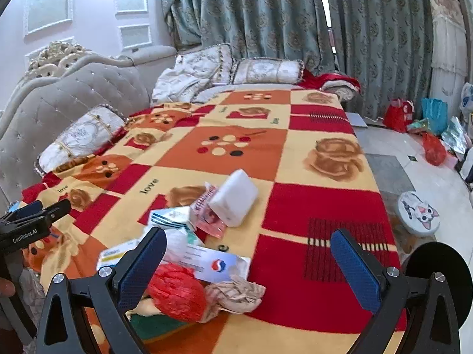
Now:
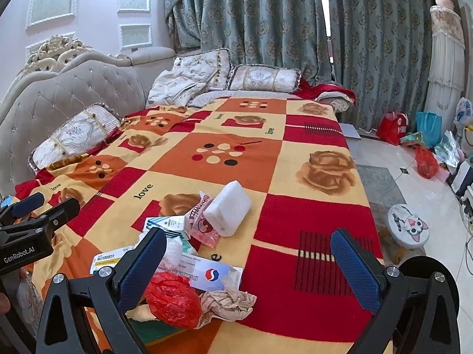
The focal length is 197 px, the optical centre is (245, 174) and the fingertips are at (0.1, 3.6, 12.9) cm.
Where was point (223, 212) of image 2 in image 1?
[229, 202]
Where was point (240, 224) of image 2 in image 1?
[247, 213]
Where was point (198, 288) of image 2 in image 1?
[204, 279]
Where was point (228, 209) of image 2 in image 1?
[234, 198]
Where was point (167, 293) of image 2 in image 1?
[171, 285]
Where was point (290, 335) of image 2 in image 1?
[301, 327]
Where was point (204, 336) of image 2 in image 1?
[210, 330]
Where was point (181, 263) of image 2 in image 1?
[187, 255]
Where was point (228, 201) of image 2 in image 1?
[234, 190]
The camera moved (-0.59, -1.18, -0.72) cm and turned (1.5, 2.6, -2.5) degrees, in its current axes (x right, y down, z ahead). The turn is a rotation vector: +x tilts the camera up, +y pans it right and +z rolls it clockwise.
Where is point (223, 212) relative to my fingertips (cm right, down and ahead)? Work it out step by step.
In image 1: (229, 202)
Lens distortion: small
With the camera's turn undone = (229, 202) rotated by (-1.5, -2.6, 2.5) degrees = (219, 207)
Shift in y = 207 − 212 = -5 px, too small to triangulate
Depth ≈ 30.5 cm
Right of the camera = (x − centre x) × depth / focal length = (223 − 245) × 30.5 / 197 = -3.4 cm
Down from the camera = (y − centre y) × depth / focal length = (212 − 174) × 30.5 / 197 = 5.9 cm
From the fingertips = (right, down, depth) − fingertips = (-3.4, 5.9, 30.5) − (0.1, 3.6, 12.9) = (-3.5, 2.3, 17.6) cm
If I closed now, would that point be between the fingertips? no
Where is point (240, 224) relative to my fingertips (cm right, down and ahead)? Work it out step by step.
In image 1: (247, 213)
Lens distortion: small
With the camera's turn undone = (247, 213) rotated by (-1.5, -2.6, 2.5) degrees = (236, 218)
Shift in y = 218 − 224 = -6 px, too small to triangulate
Depth ≈ 34.3 cm
Right of the camera = (x − centre x) × depth / focal length = (240 − 245) × 34.3 / 197 = -0.9 cm
Down from the camera = (y − centre y) × depth / focal length = (224 − 174) × 34.3 / 197 = 8.7 cm
From the fingertips = (right, down, depth) − fingertips = (-0.9, 8.7, 34.3) − (0.1, 3.6, 12.9) = (-1.0, 5.1, 21.4) cm
If I closed now, would that point be between the fingertips? no
